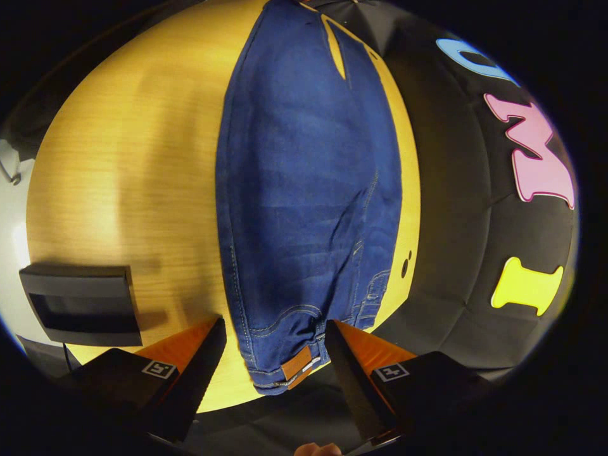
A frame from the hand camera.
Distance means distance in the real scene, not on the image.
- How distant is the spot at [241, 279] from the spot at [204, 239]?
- 3.9 cm
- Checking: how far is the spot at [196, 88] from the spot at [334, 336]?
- 21.9 cm
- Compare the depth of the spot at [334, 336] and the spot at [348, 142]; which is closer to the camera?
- The spot at [334, 336]
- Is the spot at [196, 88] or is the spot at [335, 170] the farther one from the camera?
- The spot at [335, 170]
